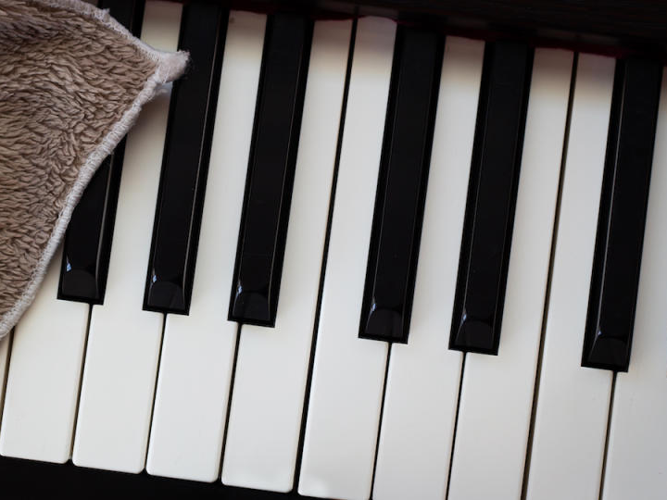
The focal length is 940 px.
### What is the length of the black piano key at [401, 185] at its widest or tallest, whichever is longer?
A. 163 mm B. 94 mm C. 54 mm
B.

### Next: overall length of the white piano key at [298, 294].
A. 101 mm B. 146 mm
B.

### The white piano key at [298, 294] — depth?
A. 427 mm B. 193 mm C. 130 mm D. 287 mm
D.

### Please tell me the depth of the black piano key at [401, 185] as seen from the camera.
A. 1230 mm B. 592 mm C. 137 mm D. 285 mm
D.

